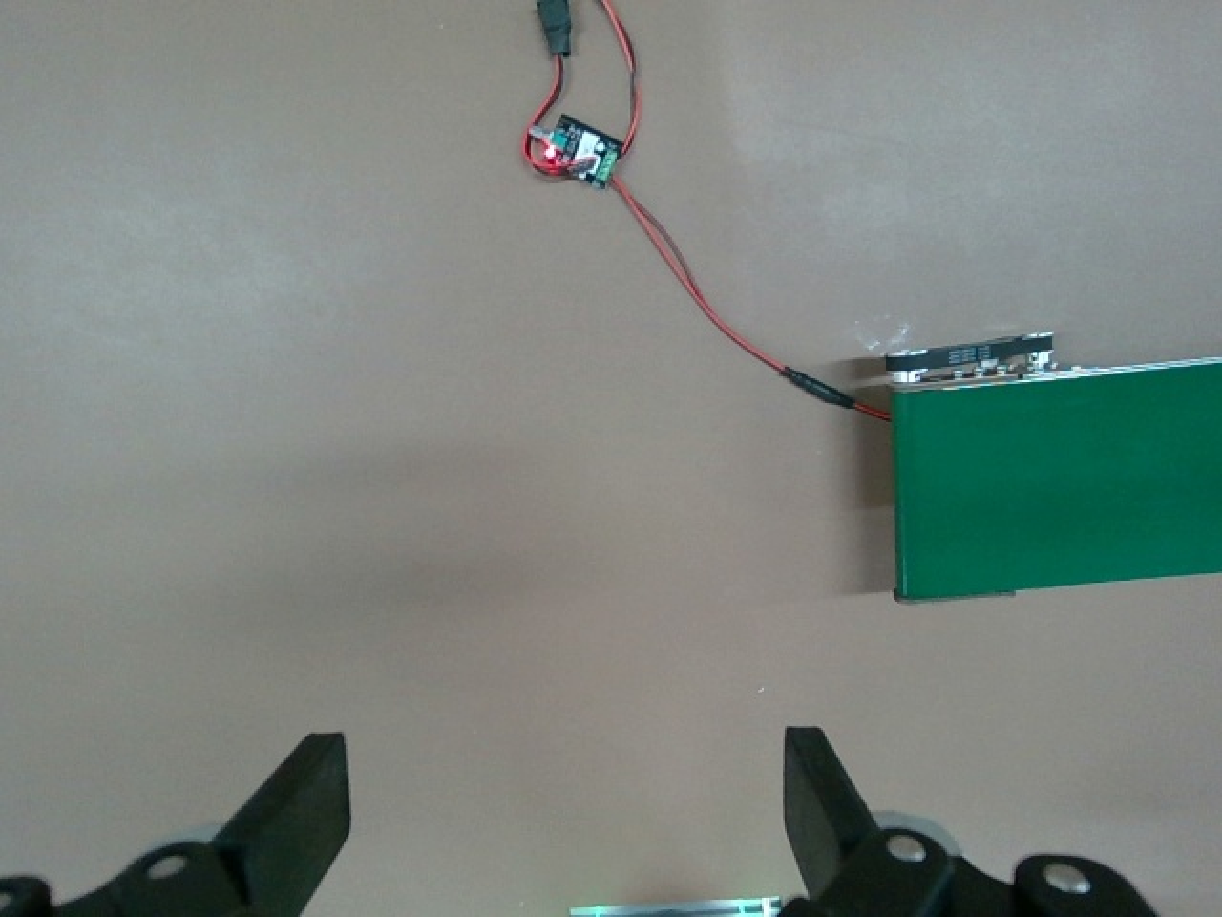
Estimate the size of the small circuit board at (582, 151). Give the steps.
Real span ≈ 5.0 cm
Endpoints: (551, 135), (614, 167)
Apparent span = √((614 - 551)² + (167 - 135)²) = 71 px
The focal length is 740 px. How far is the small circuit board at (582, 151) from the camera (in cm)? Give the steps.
Distance = focal length × real span / apparent span = 740 × 5.0 / 71 = 52.1 cm
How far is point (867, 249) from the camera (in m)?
0.539
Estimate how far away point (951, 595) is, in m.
0.522
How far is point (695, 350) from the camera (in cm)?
56.0
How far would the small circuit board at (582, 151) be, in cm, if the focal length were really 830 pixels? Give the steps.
Distance = focal length × real span / apparent span = 830 × 5.0 / 71 = 58.5 cm
